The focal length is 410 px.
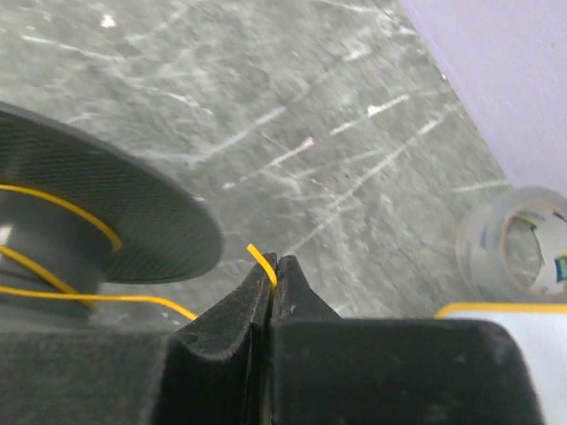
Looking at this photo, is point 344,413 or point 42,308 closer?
point 344,413

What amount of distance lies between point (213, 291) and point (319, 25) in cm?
27.1

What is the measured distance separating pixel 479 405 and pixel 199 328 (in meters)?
0.060

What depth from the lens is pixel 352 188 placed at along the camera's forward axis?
0.371 m

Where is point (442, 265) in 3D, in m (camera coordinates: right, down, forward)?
(0.147, 0.049, 0.371)

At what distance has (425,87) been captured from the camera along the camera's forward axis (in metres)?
0.403

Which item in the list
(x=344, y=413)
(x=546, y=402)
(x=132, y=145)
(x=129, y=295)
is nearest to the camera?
(x=344, y=413)

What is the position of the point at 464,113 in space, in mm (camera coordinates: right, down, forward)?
(182, -100, 404)

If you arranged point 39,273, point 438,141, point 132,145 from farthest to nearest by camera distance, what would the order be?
point 438,141 → point 132,145 → point 39,273

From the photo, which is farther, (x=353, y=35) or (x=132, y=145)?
(x=353, y=35)

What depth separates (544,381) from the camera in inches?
10.73

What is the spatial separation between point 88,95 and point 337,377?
1.234 feet

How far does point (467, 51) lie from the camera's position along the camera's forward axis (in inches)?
15.08

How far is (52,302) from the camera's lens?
177mm

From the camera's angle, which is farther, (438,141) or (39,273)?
(438,141)

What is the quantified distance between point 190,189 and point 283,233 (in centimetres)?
8.8

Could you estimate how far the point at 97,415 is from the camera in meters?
0.030

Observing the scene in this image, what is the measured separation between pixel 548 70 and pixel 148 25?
0.345 meters

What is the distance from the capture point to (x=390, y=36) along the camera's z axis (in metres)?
0.407

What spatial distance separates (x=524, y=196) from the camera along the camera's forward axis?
1.140 feet

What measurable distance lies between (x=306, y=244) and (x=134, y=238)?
0.175 meters

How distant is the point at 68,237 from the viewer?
0.186 meters

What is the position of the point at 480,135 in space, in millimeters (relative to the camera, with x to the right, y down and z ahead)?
(198, -78, 403)
